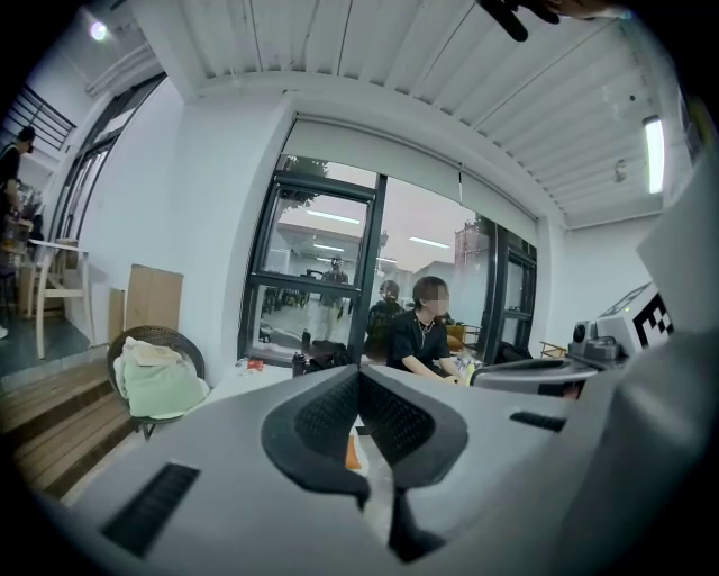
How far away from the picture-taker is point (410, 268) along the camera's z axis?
151.6cm

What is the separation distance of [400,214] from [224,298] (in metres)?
1.524

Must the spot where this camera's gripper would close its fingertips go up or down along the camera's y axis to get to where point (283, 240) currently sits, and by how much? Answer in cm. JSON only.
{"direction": "up", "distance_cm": 41.1}

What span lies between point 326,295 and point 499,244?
225.3 cm

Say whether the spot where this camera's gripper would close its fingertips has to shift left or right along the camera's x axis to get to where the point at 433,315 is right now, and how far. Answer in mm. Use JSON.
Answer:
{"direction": "right", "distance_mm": 535}

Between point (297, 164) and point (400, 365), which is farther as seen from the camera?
point (297, 164)

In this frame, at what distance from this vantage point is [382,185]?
1.371 m

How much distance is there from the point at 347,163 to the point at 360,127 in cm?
47.0

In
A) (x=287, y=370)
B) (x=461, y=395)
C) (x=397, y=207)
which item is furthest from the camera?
(x=397, y=207)

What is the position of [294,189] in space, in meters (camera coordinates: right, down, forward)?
(-0.526, -0.797, 1.266)

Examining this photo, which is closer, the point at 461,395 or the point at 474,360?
the point at 461,395

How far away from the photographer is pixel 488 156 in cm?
134.2

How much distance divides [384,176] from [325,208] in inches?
24.51

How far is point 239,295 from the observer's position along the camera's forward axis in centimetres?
107.8

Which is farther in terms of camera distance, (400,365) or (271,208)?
(271,208)

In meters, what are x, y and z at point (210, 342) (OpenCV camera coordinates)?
(-0.929, 0.366, 0.843)

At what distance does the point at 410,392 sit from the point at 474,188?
7.510 ft

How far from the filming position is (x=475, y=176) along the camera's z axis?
5.037 feet

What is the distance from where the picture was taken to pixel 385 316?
1.470 meters

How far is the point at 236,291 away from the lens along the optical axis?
1020 mm

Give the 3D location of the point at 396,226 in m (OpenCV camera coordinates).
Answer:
(0.343, -0.521, 1.457)

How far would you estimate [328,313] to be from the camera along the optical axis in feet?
4.680

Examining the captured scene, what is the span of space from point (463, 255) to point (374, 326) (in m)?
1.269

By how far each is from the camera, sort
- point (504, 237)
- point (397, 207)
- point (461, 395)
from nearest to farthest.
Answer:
point (461, 395) < point (397, 207) < point (504, 237)

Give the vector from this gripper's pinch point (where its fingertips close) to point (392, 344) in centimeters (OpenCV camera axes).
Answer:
(23.1, 35.9, 100.1)

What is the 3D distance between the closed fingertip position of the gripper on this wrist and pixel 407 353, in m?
1.032

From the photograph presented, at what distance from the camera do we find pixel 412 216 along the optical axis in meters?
1.495
